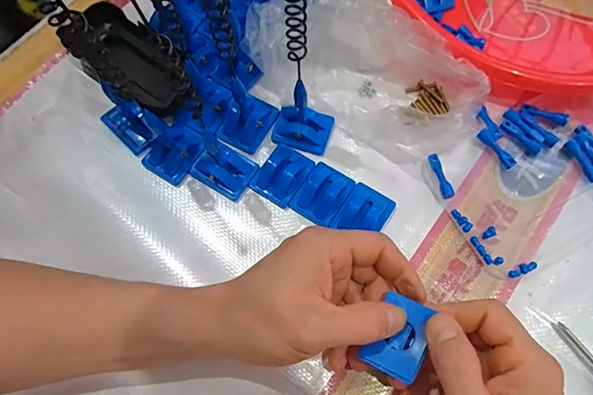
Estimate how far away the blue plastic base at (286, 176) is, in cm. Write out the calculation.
Edge pixels: (297, 152), (266, 198)
Actual size ~ 4.3 cm
Size in the image = sqrt((297 - 266)**2 + (198 - 152)**2) = 55 px
Focal length ~ 420 px
Distance = focal length * actual size / size in the image = 420 * 4.3 / 55 = 32.8 cm
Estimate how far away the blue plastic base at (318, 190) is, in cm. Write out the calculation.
Edge pixels: (338, 171), (306, 218)
Actual size ~ 4.3 cm
Size in the image = sqrt((338 - 306)**2 + (218 - 171)**2) = 57 px
Distance = focal length * actual size / size in the image = 420 * 4.3 / 57 = 31.7 cm
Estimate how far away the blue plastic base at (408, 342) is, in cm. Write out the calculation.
Edge pixels: (415, 301), (380, 373)
Actual size ~ 4.6 cm
Size in the image = sqrt((415 - 380)**2 + (373 - 301)**2) = 80 px
Distance = focal length * actual size / size in the image = 420 * 4.6 / 80 = 24.1 cm
